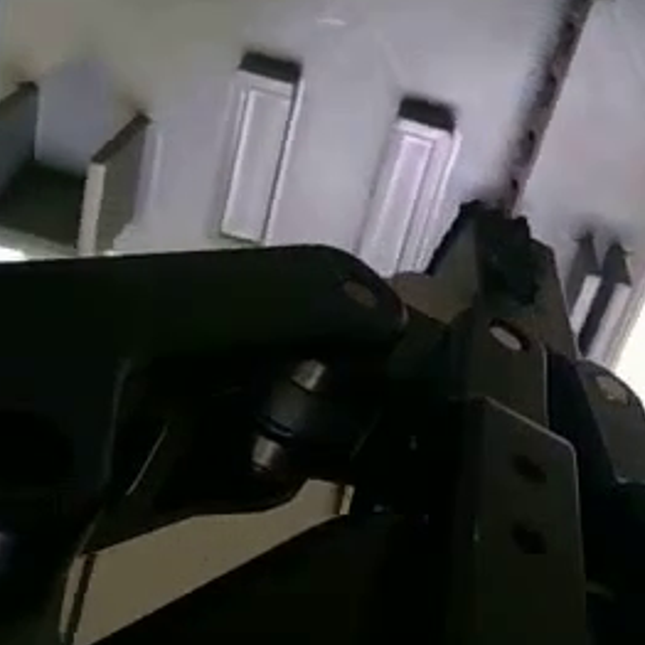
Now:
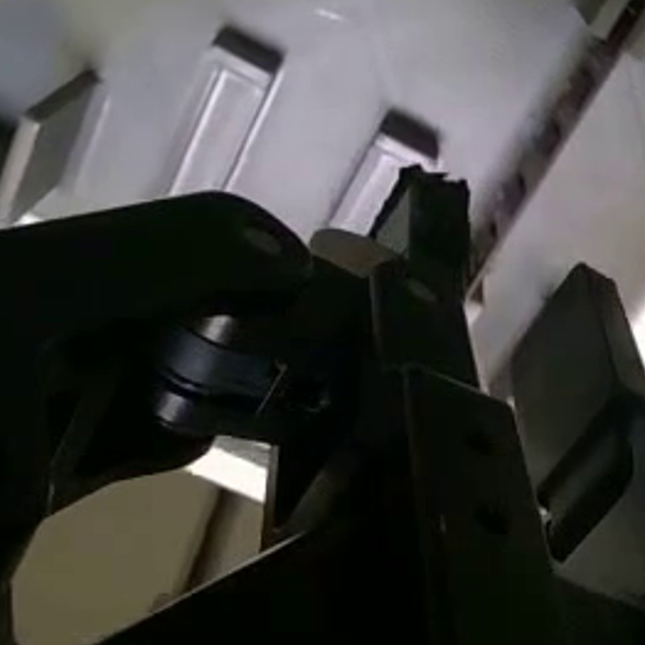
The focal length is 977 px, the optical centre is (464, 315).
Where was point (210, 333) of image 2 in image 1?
moved
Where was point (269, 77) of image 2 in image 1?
[292, 87]
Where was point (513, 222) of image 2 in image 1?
[529, 170]
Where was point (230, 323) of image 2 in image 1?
moved
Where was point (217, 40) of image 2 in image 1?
[242, 65]
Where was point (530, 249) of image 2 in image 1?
[552, 195]
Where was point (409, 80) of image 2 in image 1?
[416, 65]
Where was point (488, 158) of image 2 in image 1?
[501, 122]
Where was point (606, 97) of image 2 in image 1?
[591, 42]
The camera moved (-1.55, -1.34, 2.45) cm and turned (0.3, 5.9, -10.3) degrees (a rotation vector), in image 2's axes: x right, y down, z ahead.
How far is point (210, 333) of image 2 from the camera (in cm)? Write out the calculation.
Same point in image 1: it moved, so can't triangulate
Depth by eye ~ 9.6 cm
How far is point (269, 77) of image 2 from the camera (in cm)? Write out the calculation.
Same point in image 1: (292, 87)
Lens distortion: small
Corrected for the turn = (292, 87) rotated by (-0.3, -5.9, 10.3) degrees = (231, 51)
Parallax in x = 231 - 269 = -38 px
Pixels from centre = 231 - 464 = -233 px
Depth = (focal length * move right - pixels from centre * move ahead) / parallax = (977 * (-1.55) - (-233) * 2.45) / (-38) = (-1514.35 - (-570.85)) / (-38) = -943.5 / (-38) = 24.8 cm
